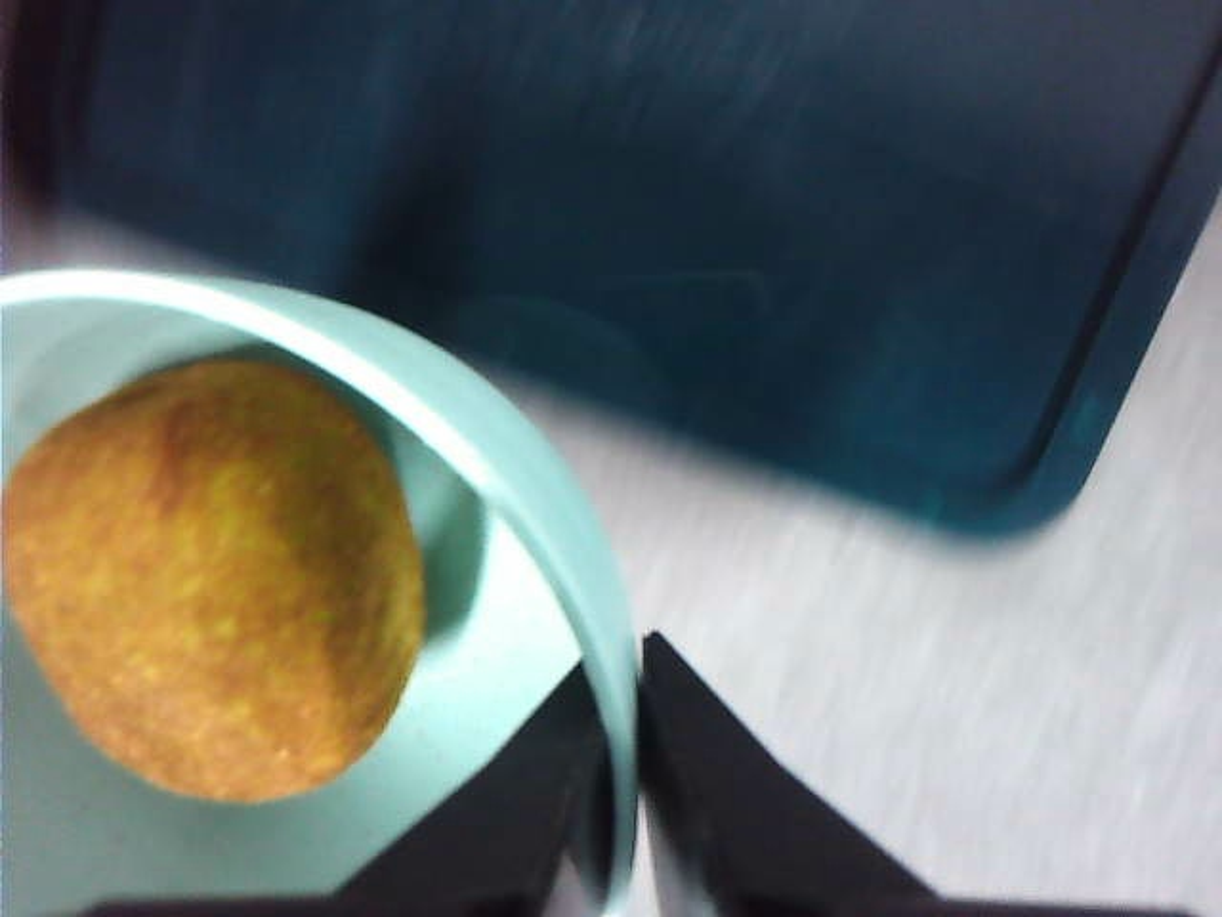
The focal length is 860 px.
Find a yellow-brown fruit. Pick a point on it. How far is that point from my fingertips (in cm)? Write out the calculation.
Where the fingertips would meet: at (633, 662), depth ≈ 12.3 cm
Yellow-brown fruit: at (212, 575), depth ≈ 10.4 cm
Forward = object depth - fingertip depth = 10.4 - 12.3 = -1.9 cm
Right of the fingertips ≈ -5.1 cm
Down from the fingertips ≈ -1.5 cm
Straight-line distance = √(forward² + right² + down²) = √((-1.9)² + (-5.1)² + (-1.5)²) = 5.6 cm
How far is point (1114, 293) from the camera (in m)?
0.195
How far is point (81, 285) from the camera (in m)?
0.084
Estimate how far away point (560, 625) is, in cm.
13.4
